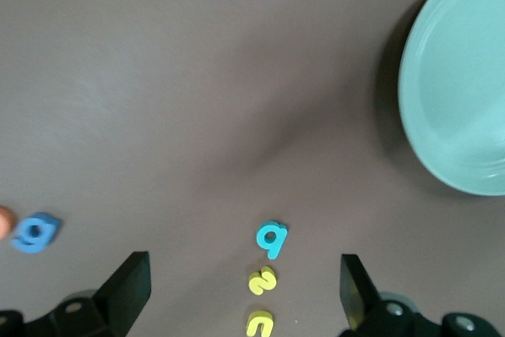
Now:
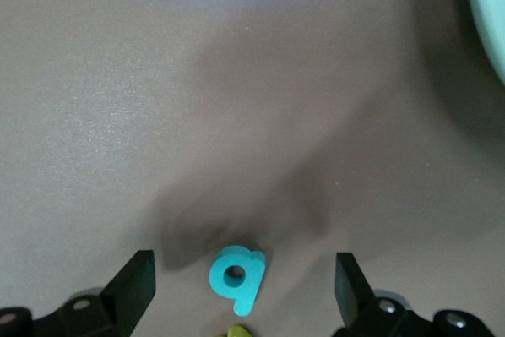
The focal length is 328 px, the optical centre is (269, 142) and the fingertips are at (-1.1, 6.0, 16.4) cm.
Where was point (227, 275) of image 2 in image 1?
[266, 237]
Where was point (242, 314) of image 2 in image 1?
[272, 258]
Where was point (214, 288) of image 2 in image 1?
[258, 243]
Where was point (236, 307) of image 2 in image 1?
[269, 254]
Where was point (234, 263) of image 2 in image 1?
[270, 230]
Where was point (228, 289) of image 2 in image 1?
[265, 244]
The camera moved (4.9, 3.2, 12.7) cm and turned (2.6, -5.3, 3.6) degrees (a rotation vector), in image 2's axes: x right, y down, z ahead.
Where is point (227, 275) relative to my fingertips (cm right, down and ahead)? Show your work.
In image 1: (266, 237)
Lens distortion: small
Without the rotation = (266, 237) rotated by (-2.6, 5.3, -3.6) degrees = (303, 253)
Parallax in x = 303 - 227 = 76 px
Pixels from centre = 303 - 269 = 34 px
Depth = (focal length * move right - pixels from centre * move ahead) / parallax = (328 * 4.9 - 34 * 12.7) / 76 = (1607.2 - 431.8) / 76 = 1175.4 / 76 = 15.5 cm
Right of the camera = (x - centre x) * depth / focal length = (227 - 269) * 15.5 / 328 = -2.0 cm
Down from the camera = (y - centre y) * depth / focal length = (275 - 142) * 15.5 / 328 = 6.3 cm
Offset = (right, down, depth) - fingertips = (-2.0, 6.3, 15.5) - (-1.1, 6.0, 16.4) = (-0.9, 0.3, -0.9) cm
Between the fingers? yes
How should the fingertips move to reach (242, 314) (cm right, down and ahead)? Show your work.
In image 1: (272, 258)
Lens distortion: small
Without the rotation = (272, 258) rotated by (-2.6, 5.3, -3.6) degrees = (311, 274)
Parallax in x = 311 - 242 = 69 px
Pixels from centre = 311 - 269 = 42 px
Depth = (focal length * move right - pixels from centre * move ahead) / parallax = (328 * 4.9 - 42 * 12.7) / 69 = (1607.2 - 533.4) / 69 = 1073.8 / 69 = 15.6 cm
Right of the camera = (x - centre x) * depth / focal length = (242 - 269) * 15.6 / 328 = -1.3 cm
Down from the camera = (y - centre y) * depth / focal length = (314 - 142) * 15.6 / 328 = 8.2 cm
Offset = (right, down, depth) - fingertips = (-1.3, 8.2, 15.6) - (-1.1, 6.0, 16.4) = (-0.2, 2.2, -0.8) cm
Between the fingers? no
